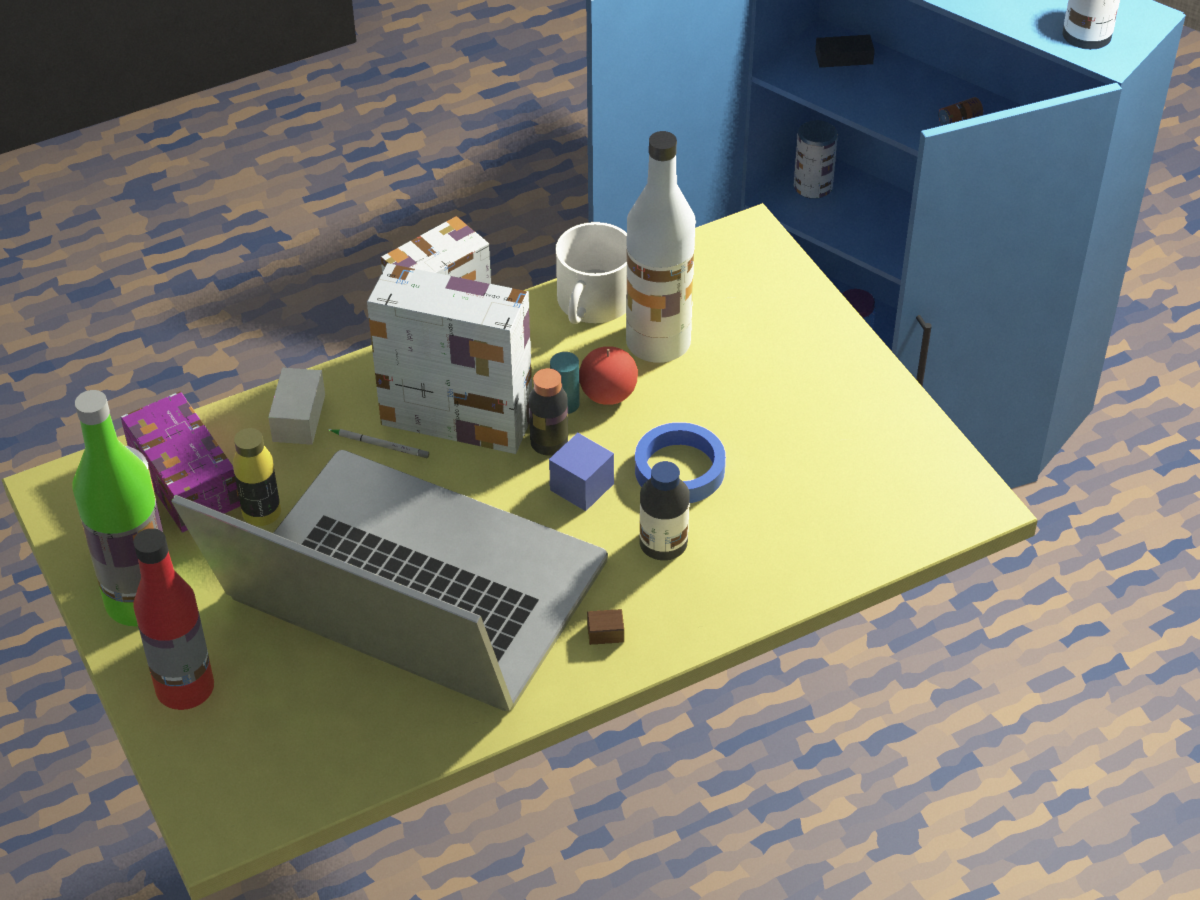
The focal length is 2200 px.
the mug near (592, 272) observed depth: 265 centimeters.
depth to the spot at pixel (117, 415): 377 centimeters.
dist the mug near (592, 272) to the block near (297, 406): 42 centimeters.
the block near (297, 406) distance from viewpoint: 246 centimeters.
distance between the cube near (581, 471) and the spot at pixel (245, 506): 36 centimeters.
